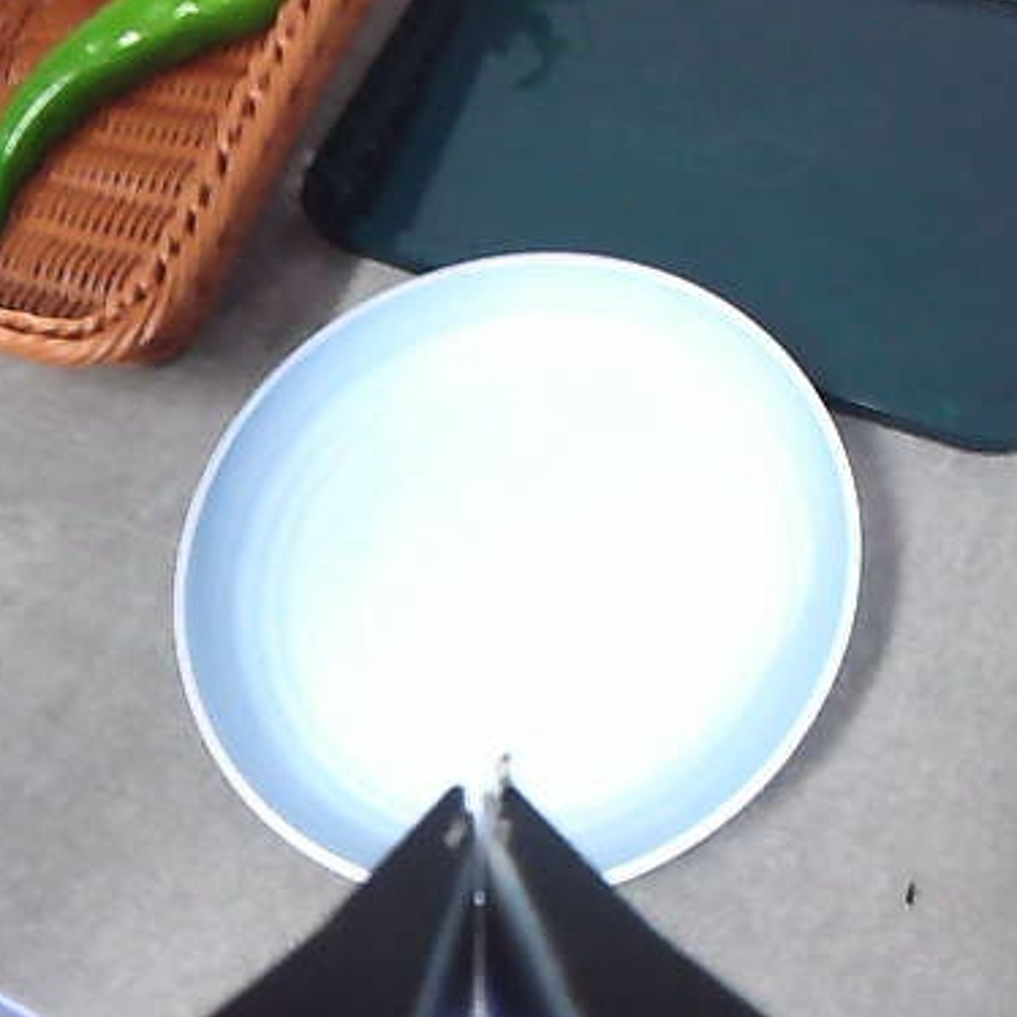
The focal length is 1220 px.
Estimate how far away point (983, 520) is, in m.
0.345
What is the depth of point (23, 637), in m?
0.408
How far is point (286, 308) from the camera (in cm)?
43.0
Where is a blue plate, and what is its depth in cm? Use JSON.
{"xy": [515, 545], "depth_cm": 37.7}
